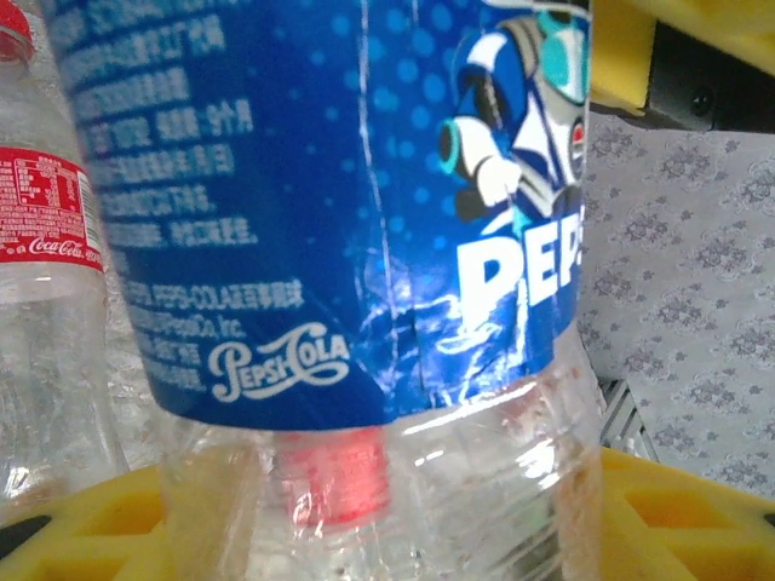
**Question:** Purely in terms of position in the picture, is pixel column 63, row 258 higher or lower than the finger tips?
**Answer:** Higher.

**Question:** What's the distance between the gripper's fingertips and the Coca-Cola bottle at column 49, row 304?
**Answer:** 21.5 cm.

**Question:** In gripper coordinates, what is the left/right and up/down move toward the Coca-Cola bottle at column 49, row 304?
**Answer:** 16.8 cm left / 3.1 cm down.

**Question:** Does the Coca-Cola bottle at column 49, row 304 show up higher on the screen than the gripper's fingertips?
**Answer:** Yes.

